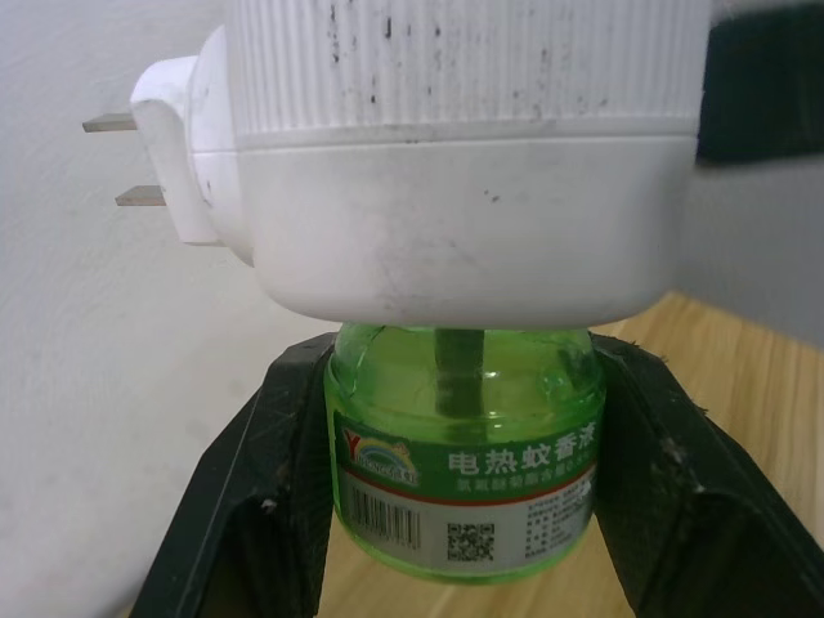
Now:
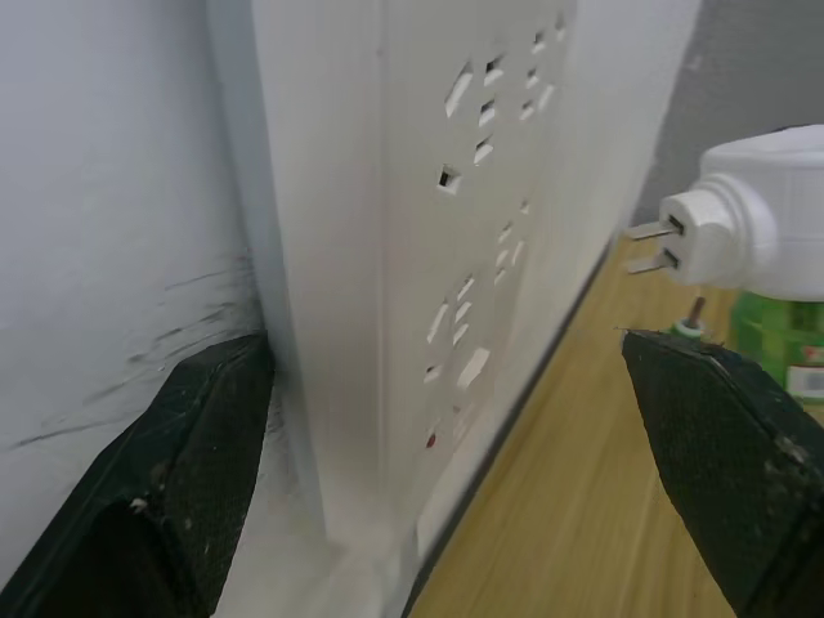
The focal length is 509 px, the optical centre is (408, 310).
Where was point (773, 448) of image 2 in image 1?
on the gripper
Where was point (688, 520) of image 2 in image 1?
on the gripper
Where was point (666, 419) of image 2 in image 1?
on the gripper
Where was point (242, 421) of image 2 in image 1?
on the gripper
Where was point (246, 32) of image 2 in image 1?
out of view
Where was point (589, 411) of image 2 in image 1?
hidden
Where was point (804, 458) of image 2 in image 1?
on the gripper
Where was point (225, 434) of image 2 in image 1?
on the gripper
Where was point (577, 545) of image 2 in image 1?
out of view
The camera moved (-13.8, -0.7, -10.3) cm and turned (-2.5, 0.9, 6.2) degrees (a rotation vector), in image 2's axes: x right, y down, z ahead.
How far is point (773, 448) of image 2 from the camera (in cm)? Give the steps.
In image 1: it moves with the camera, so can't triangulate
Depth by eye ~ 6.0 cm
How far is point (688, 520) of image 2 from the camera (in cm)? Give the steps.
In image 1: it moves with the camera, so can't triangulate
Depth by eye ~ 7.8 cm
